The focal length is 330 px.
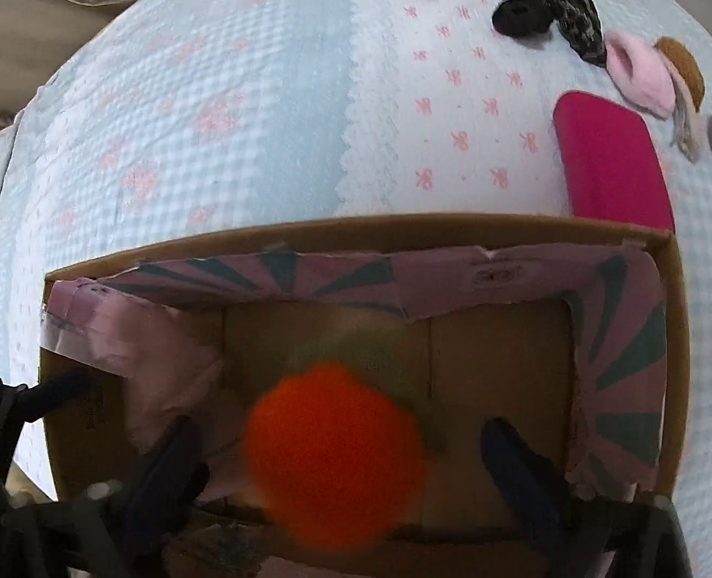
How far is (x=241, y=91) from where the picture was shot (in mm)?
237

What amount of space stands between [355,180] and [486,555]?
0.235m

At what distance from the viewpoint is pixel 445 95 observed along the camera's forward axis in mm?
195

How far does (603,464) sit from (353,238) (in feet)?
0.449

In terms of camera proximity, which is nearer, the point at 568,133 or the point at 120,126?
the point at 568,133

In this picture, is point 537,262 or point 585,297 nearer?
point 537,262

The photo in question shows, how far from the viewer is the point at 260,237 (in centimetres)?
10.2

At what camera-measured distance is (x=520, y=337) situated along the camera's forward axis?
0.532 feet

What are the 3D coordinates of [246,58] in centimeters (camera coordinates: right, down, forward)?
(-9.8, -22.2, 24.4)

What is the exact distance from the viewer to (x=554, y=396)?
151 mm

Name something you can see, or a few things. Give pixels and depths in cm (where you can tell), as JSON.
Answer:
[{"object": "magenta roll", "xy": [610, 166]}, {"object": "bed", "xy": [252, 136], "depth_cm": 22.5}, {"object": "cardboard box", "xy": [355, 231], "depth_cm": 9.5}]

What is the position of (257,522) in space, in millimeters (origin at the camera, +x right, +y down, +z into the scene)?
(-65, 156, 174)

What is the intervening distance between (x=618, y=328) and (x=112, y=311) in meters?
0.270

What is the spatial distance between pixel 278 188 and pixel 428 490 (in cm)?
21.2

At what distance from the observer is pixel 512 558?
0.116 meters

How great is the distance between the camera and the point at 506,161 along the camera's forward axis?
18.0cm

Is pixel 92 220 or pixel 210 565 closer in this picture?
pixel 210 565

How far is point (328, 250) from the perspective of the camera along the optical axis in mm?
104
